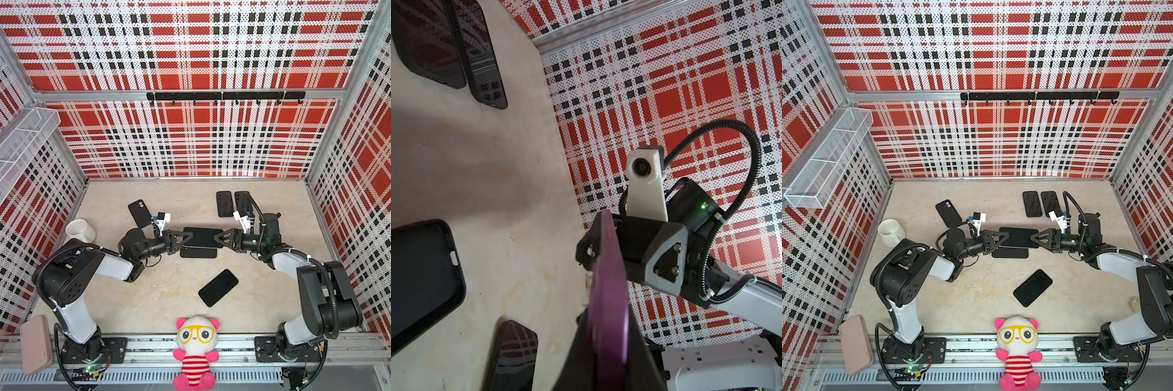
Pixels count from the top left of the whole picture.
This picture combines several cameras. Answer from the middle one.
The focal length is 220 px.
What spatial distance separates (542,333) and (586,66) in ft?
2.146

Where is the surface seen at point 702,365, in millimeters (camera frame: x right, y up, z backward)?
(206, -279, -372)

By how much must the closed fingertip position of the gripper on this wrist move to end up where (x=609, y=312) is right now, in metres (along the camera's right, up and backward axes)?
(-0.002, 0.020, 0.034)

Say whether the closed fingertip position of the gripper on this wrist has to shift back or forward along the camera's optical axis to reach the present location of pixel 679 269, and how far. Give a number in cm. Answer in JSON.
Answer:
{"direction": "forward", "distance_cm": 11.9}

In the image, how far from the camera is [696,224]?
283 millimetres

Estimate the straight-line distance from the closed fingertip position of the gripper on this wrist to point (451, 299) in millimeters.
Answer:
170

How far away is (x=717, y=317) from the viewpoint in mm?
680

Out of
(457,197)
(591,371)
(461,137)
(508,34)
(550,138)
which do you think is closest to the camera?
(591,371)

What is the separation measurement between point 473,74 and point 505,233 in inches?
7.73

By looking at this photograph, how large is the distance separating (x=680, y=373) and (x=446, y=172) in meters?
0.456

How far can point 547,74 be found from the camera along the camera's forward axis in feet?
2.283

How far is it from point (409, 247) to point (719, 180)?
0.701 meters

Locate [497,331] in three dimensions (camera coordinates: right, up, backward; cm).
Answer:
(-9.5, -13.7, -25.1)

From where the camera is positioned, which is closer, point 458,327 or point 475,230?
point 458,327

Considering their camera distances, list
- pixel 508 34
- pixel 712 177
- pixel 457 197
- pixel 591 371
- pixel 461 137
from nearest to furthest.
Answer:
pixel 591 371 → pixel 457 197 → pixel 461 137 → pixel 508 34 → pixel 712 177

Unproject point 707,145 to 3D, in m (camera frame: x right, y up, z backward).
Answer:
(0.362, 0.140, -0.622)

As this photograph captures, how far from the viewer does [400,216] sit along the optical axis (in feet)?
0.602

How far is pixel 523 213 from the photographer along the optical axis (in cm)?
35.3

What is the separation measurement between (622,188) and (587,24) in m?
0.458

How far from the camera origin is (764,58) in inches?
22.28

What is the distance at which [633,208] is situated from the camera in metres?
0.253

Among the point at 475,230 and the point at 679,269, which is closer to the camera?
the point at 679,269

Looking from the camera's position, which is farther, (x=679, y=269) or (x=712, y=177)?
(x=712, y=177)

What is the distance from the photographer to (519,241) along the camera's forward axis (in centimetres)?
32.6

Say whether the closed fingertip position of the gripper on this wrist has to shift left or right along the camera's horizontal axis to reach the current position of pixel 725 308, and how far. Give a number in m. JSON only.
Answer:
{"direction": "right", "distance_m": 0.207}

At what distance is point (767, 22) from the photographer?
55.5 centimetres

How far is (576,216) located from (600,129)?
10.41 inches
